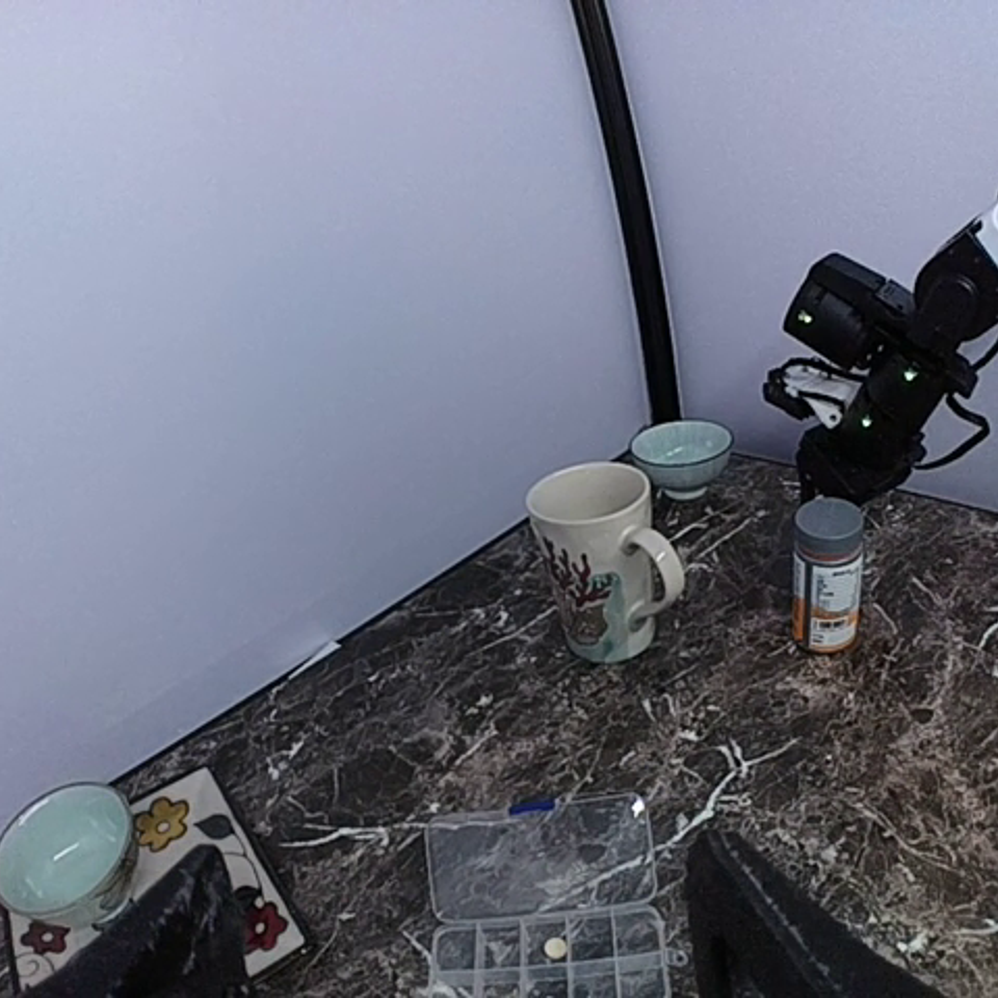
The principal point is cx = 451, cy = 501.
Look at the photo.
Prompt: Determine the 3D coordinates of the coral-patterned mug in the camera frame, defined as x right, y down, z forward, and express them in cm.
Response: [10.0, 2.6, 48.4]

Prompt: Locate the small bottle relative to the gripper fingertips. Express the answer as x, y, z in cm on the camera axes x right, y down, z forward.
Response: [25.8, -3.8, 35.6]

